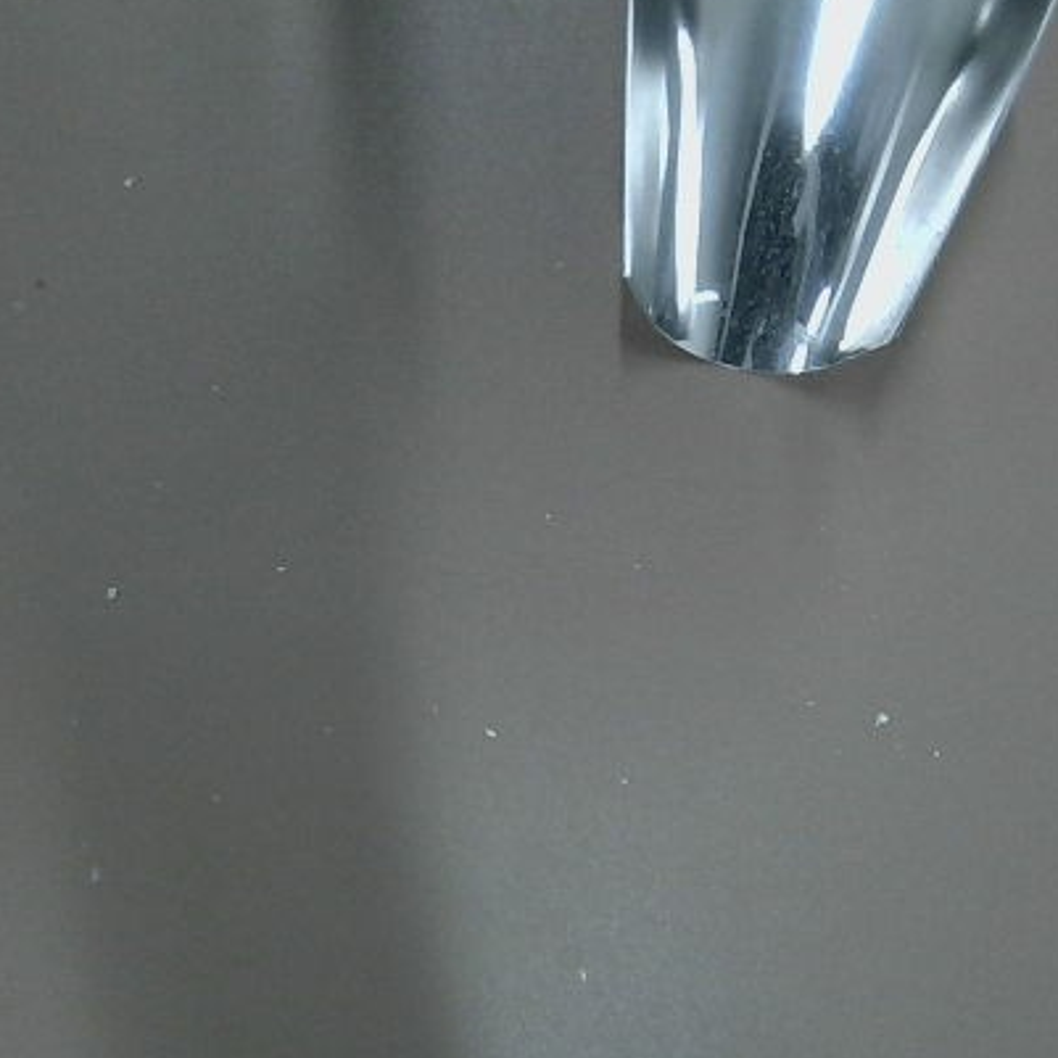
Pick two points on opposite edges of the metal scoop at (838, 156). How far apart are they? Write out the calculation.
Real size ~ 8.6 cm
Edges: (626, 156), (985, 156)
Size in the image = 985 - 626 = 359 px
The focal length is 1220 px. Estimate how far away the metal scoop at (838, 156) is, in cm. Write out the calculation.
Distance from the camera = focal length * real size / size in the image = 1220 * 8.6 / 359 = 29.2 cm
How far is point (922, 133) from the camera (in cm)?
29.1
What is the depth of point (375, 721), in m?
0.316
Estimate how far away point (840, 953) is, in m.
0.326
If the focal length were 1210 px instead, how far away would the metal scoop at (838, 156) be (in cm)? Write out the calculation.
Distance from the camera = focal length * real size / size in the image = 1210 * 8.6 / 359 = 29.0 cm
